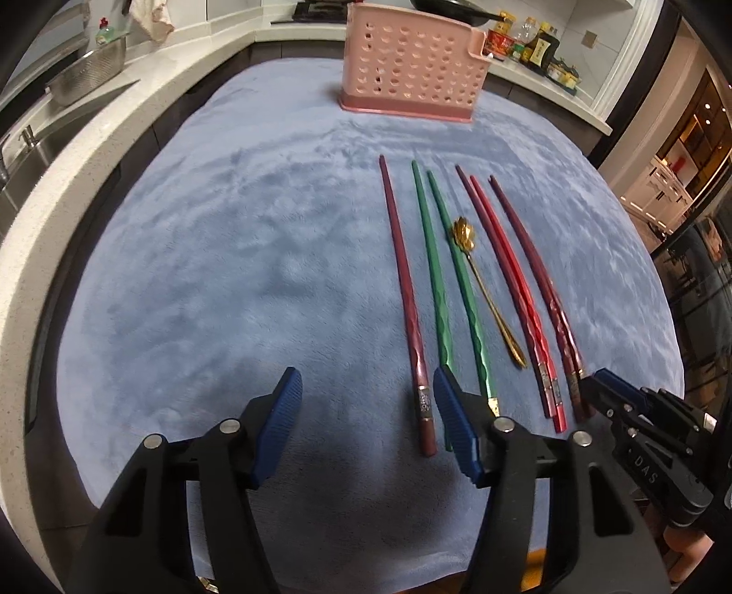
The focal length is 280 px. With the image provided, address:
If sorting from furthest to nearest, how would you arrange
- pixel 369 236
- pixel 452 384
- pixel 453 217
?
1. pixel 453 217
2. pixel 369 236
3. pixel 452 384

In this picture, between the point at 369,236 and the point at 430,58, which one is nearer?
the point at 369,236

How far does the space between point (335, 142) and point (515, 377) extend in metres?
0.256

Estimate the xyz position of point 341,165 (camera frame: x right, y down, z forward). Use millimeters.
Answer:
(-21, -115, 227)

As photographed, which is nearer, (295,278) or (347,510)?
(347,510)

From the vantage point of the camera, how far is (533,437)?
6.5 centimetres

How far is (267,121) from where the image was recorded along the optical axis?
26.0 cm

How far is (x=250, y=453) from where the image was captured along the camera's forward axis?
64 mm

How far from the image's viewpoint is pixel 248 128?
250 millimetres

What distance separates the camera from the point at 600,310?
0.197 meters

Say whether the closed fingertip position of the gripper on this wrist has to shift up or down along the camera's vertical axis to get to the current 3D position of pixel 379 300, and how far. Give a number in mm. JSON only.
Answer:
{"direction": "up", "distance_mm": 32}

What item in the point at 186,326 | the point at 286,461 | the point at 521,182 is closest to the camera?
the point at 286,461

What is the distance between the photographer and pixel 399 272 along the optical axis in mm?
182

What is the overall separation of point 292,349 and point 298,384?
0.041 meters

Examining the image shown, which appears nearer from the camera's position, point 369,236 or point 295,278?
point 295,278

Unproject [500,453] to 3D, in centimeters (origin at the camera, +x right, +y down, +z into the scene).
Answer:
(3.8, 4.5, 6.5)

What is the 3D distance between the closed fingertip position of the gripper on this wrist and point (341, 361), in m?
0.025

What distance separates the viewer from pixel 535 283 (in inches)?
7.88

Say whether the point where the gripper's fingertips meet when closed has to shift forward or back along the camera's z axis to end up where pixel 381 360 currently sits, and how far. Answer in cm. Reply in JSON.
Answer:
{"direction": "forward", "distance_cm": 2.5}

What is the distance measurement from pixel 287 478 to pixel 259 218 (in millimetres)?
167

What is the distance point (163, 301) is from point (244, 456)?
0.440 feet

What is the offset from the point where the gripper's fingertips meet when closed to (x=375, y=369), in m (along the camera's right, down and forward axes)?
(0.005, 0.006, 0.022)

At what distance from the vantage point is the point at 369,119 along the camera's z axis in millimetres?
284

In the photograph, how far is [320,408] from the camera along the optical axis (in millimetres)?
138

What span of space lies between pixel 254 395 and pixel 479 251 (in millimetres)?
186

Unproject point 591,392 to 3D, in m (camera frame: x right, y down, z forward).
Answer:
(0.164, 0.070, 0.147)

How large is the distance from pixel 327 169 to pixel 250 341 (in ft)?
0.510
